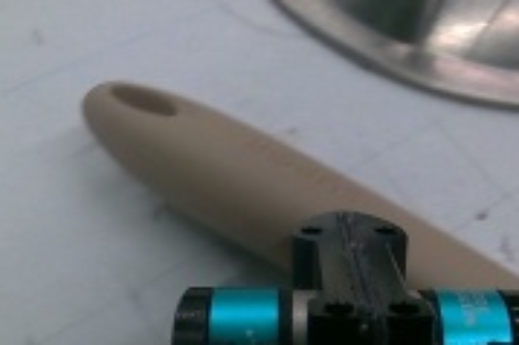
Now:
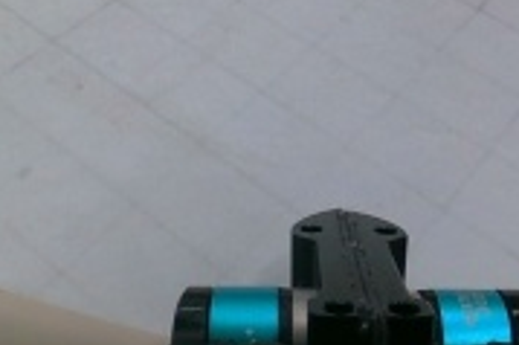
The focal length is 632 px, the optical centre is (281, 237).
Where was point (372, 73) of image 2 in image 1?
out of view
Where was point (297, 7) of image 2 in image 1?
out of view
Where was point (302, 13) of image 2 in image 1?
out of view
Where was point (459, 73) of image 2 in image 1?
out of view
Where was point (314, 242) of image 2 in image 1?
on the gripper
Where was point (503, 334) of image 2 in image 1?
on the gripper
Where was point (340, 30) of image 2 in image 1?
out of view
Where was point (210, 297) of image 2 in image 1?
on the gripper
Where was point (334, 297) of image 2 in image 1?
on the gripper
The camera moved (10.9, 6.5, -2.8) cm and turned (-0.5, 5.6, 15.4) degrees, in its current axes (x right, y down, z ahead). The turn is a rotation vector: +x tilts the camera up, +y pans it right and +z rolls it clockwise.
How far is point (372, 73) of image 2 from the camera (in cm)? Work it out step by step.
Match in image 1: out of view, so can't triangulate
Depth ≈ 14.9 cm
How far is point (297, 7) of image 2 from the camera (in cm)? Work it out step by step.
Match in image 1: out of view, so can't triangulate
Depth ≈ 15.9 cm
